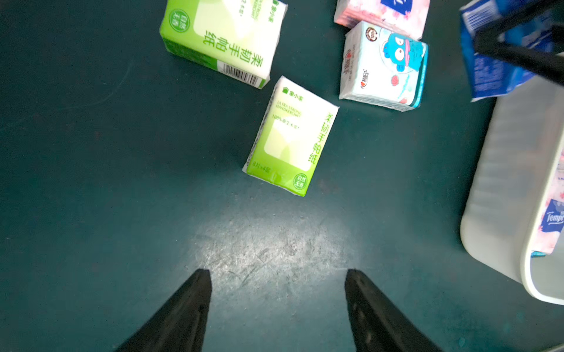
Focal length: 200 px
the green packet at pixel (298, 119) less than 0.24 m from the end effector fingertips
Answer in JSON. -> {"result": true}
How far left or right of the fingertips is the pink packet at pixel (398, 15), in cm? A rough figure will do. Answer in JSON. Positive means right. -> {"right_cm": 9}
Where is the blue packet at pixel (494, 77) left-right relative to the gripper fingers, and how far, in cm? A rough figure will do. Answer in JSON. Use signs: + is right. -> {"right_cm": 16}
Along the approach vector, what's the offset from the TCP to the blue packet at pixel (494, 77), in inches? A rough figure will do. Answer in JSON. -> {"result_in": 4}
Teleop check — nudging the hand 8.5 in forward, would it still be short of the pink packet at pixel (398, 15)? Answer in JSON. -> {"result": false}
